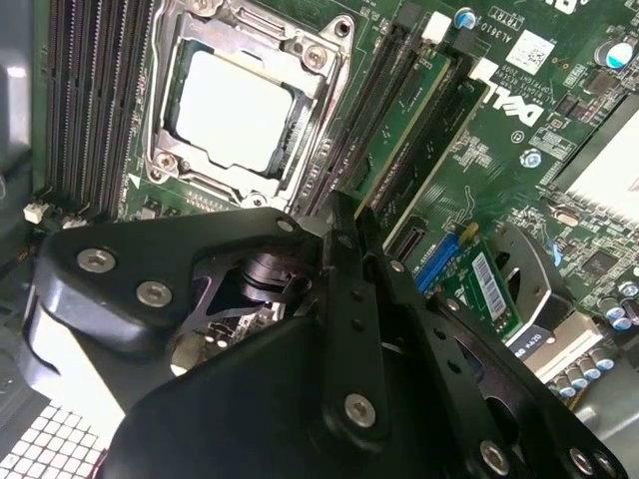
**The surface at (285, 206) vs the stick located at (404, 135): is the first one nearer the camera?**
no

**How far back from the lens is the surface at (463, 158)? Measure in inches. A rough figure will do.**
7 inches

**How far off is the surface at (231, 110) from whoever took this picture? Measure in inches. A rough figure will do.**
6 inches

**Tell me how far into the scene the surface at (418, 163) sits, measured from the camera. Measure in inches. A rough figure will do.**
6 inches

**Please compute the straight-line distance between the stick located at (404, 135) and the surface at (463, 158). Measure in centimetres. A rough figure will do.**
3 centimetres

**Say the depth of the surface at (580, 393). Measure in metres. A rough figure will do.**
0.23 metres

